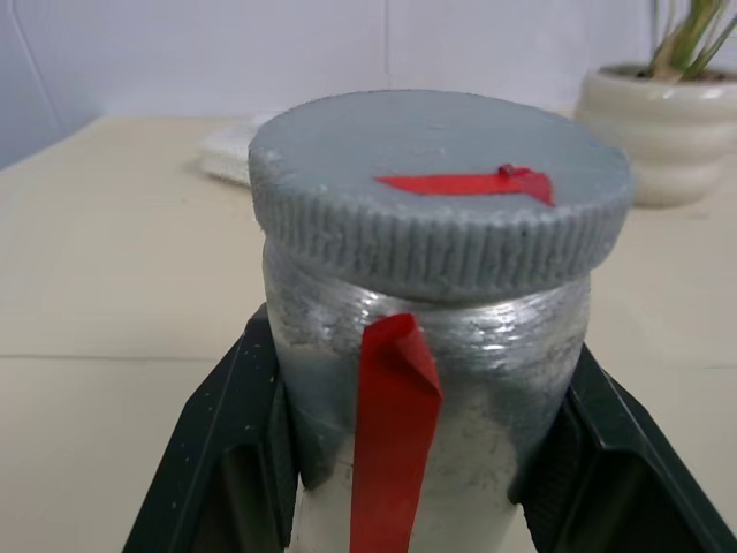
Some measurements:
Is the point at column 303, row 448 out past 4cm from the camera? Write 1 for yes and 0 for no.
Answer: 1
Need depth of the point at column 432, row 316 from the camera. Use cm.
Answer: Roughly 5cm.
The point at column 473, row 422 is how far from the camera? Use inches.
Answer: Roughly 2in.
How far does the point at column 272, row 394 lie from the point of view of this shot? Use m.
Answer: Roughly 0.06m.
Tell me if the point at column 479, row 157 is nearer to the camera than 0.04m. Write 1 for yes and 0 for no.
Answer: 0
